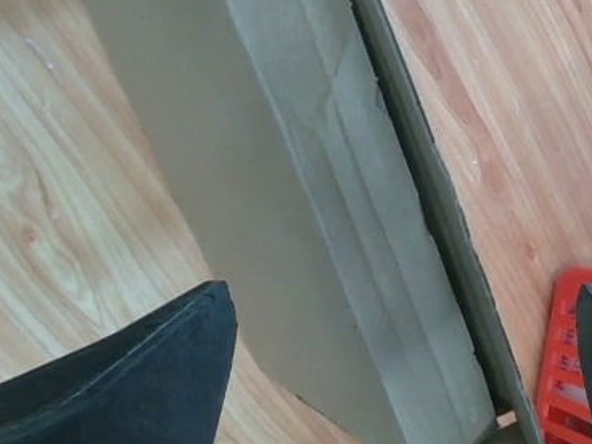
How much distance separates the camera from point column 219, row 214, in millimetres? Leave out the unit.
252

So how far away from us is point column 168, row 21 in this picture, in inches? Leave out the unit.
8.0

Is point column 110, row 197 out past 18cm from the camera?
Yes.

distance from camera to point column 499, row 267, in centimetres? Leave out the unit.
36.2

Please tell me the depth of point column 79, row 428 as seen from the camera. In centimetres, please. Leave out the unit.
8.6

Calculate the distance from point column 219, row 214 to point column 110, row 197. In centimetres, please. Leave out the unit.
5.6

